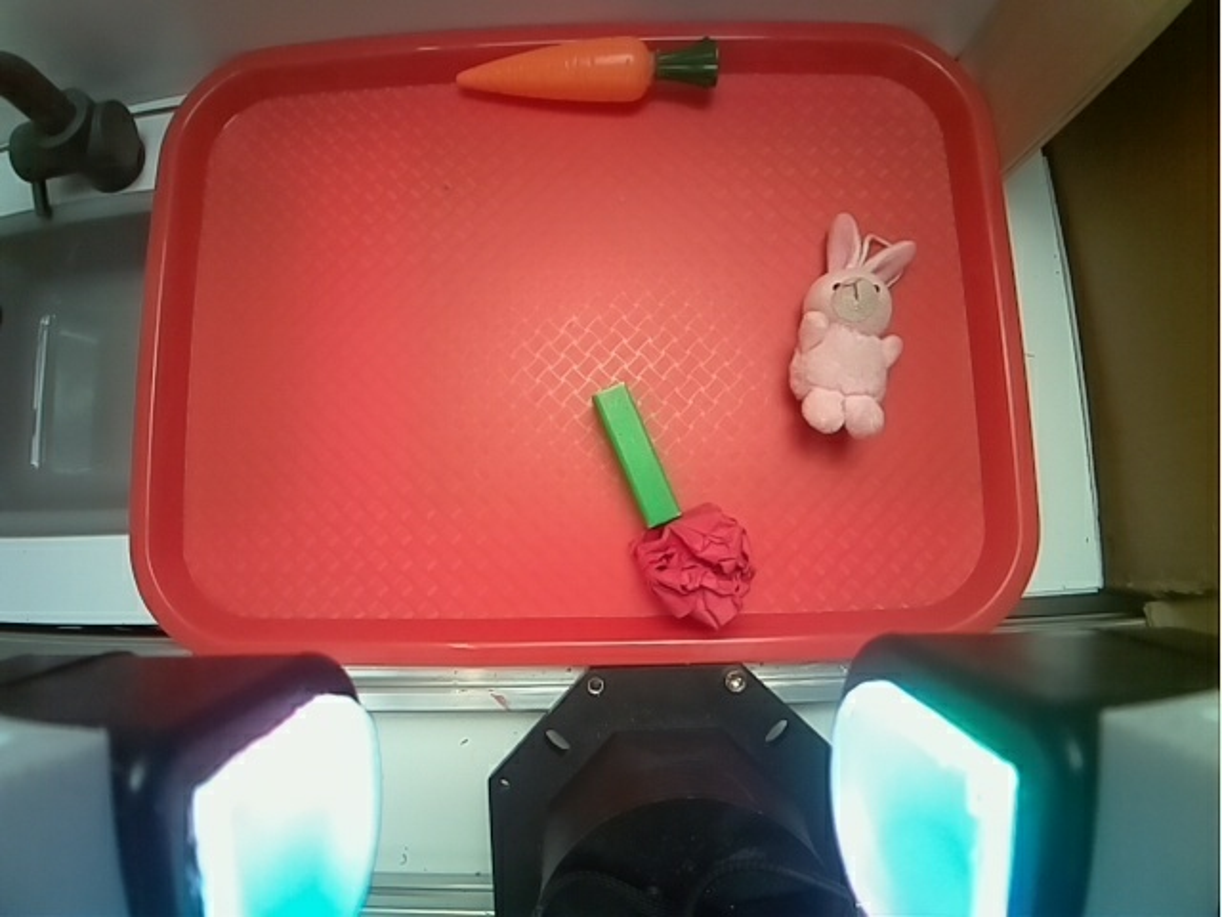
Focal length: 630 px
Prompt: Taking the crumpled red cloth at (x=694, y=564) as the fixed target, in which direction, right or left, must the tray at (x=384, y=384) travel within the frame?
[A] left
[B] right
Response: B

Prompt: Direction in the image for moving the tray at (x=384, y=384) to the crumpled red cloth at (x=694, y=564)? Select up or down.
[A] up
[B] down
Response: B

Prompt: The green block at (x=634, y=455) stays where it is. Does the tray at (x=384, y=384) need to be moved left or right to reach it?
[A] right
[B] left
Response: A

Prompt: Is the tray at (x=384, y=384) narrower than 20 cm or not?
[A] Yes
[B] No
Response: B

